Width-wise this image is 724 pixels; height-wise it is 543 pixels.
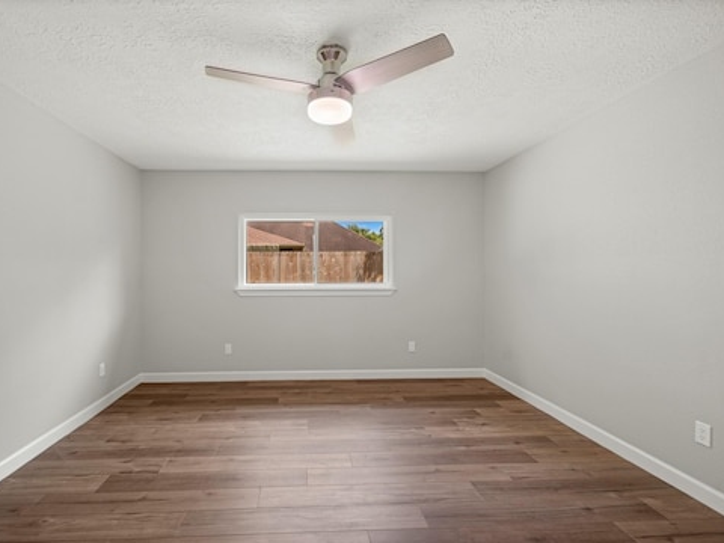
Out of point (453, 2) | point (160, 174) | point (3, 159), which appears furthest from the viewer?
point (160, 174)

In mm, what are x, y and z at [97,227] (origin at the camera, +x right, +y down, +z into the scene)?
(-2225, -373, 3122)

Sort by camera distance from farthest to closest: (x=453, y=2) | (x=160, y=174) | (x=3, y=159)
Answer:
1. (x=160, y=174)
2. (x=3, y=159)
3. (x=453, y=2)

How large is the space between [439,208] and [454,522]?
3242 millimetres

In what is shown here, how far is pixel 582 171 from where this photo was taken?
10.1 ft

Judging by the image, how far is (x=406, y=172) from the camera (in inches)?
176

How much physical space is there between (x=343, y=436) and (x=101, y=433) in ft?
5.79

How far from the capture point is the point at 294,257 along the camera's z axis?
4432 mm

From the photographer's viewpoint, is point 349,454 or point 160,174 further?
point 160,174

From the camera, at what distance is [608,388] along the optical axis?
2.86 meters

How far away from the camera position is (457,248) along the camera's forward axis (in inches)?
180

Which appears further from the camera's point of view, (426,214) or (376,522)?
(426,214)

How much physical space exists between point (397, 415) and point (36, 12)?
10.9ft

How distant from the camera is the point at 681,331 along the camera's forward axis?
92.8 inches

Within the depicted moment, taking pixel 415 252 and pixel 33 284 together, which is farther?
pixel 415 252

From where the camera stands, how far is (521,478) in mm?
2373

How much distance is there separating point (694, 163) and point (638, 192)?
1.15ft

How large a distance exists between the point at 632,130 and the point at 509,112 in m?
0.72

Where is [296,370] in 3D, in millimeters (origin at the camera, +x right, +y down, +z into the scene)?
(-729, 1074, 4287)

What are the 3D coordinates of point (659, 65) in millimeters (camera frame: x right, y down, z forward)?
(1574, -1102, 2344)

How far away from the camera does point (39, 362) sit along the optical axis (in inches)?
94.0

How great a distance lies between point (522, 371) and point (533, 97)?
7.86ft

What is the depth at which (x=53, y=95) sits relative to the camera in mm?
2258
